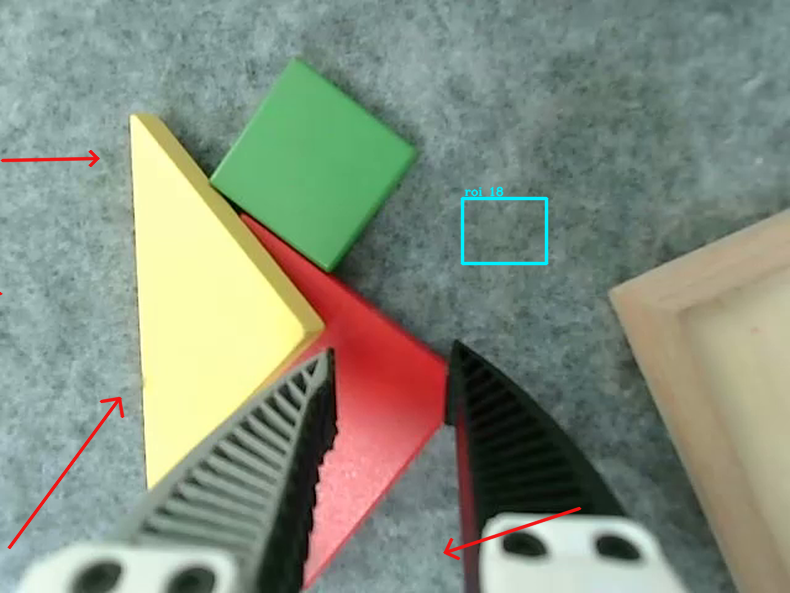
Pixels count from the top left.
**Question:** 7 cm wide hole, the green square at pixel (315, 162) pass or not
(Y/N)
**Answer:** Y

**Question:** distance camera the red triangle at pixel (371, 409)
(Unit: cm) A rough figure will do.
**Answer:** approx. 13 cm

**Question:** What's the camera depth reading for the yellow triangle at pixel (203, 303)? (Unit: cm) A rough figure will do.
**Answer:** approx. 13 cm

